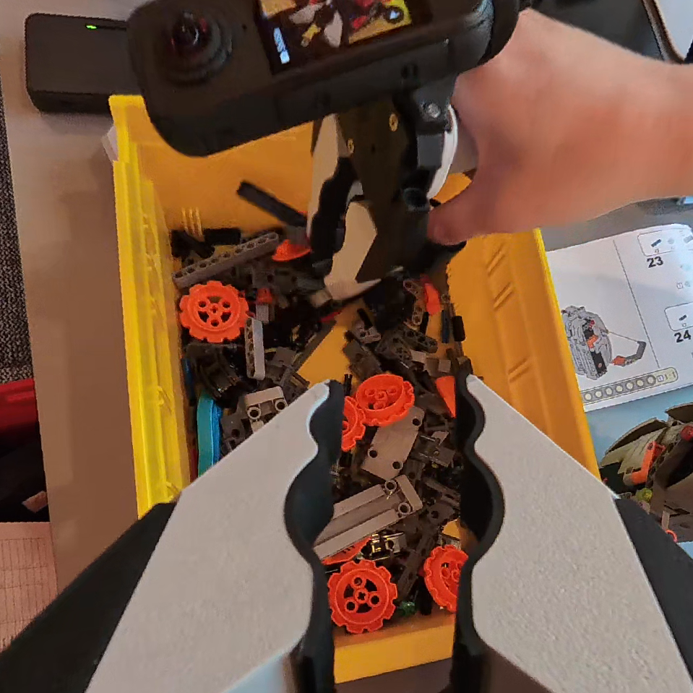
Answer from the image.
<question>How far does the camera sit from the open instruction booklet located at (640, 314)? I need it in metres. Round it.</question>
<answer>0.42 metres.</answer>
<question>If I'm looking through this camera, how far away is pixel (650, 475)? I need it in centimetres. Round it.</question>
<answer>30 centimetres.</answer>
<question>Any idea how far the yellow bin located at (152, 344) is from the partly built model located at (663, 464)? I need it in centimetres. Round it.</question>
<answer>27 centimetres.</answer>
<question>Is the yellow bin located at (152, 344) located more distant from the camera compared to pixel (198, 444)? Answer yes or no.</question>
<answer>No.</answer>
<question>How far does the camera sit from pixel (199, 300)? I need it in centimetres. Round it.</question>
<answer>37 centimetres.</answer>
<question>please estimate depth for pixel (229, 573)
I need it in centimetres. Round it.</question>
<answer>8 centimetres.</answer>
